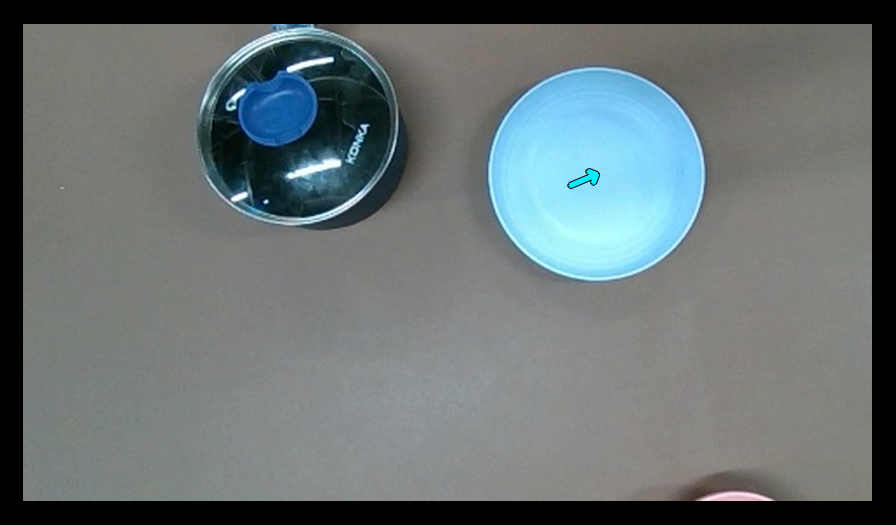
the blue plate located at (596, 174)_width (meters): 0.20
